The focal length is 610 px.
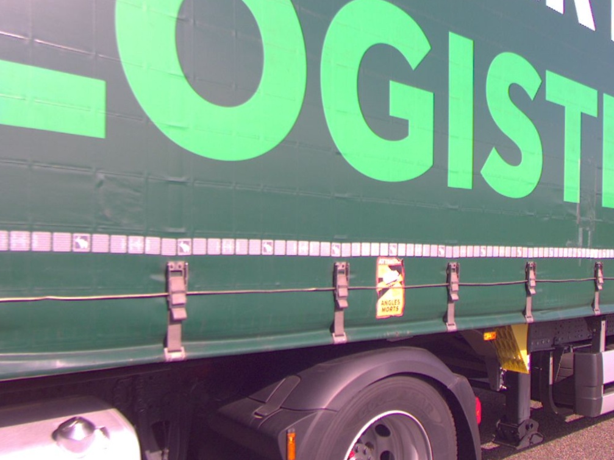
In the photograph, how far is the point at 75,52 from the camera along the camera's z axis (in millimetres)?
1778

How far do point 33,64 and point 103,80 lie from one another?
0.19 meters

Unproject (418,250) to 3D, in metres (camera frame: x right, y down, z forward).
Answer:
(0.49, 0.09, 2.63)

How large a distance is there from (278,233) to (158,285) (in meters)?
0.48

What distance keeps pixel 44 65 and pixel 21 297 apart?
2.03ft

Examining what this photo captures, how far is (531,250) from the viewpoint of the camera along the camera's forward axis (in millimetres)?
3130

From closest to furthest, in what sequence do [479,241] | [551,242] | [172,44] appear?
[172,44] → [479,241] → [551,242]

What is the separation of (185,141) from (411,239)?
106 cm

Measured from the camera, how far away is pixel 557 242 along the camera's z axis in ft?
10.7

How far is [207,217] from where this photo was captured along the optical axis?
6.67 ft

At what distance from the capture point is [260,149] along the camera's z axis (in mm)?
2068

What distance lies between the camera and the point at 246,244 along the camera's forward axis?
7.04ft

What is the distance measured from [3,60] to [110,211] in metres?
0.48

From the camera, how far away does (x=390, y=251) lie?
8.39 ft

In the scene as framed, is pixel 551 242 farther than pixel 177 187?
Yes

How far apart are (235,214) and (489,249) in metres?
1.34

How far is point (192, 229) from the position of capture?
1919 millimetres

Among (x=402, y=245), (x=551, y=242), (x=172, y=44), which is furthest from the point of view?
(x=551, y=242)

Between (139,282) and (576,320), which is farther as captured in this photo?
(576,320)

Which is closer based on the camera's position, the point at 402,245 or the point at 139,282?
the point at 139,282

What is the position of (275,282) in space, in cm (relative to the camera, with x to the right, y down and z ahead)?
(-11, 18, 217)

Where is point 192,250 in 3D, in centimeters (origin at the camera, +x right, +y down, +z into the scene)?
(-37, 6, 197)

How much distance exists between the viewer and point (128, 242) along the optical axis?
1.85 metres
